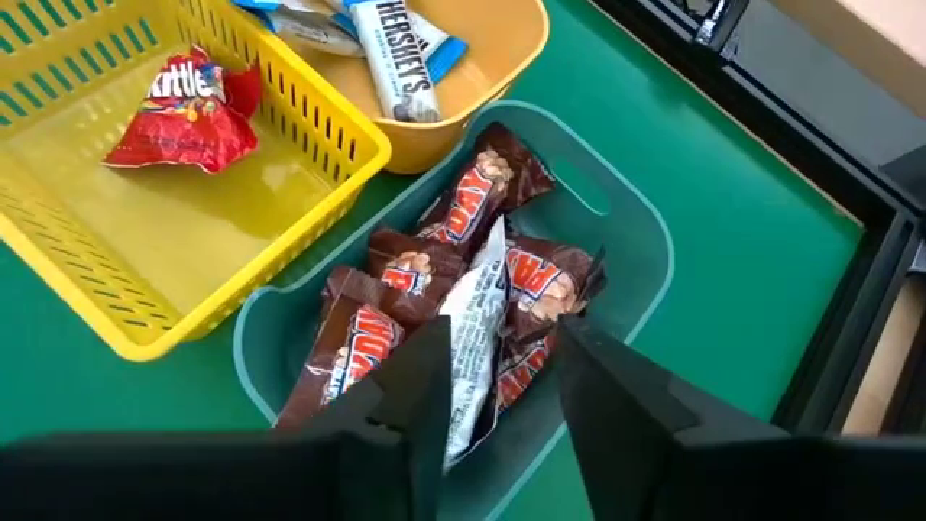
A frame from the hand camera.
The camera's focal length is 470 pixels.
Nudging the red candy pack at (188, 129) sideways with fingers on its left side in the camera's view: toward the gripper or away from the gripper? Toward the gripper.
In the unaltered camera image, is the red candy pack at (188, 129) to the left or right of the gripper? Left.
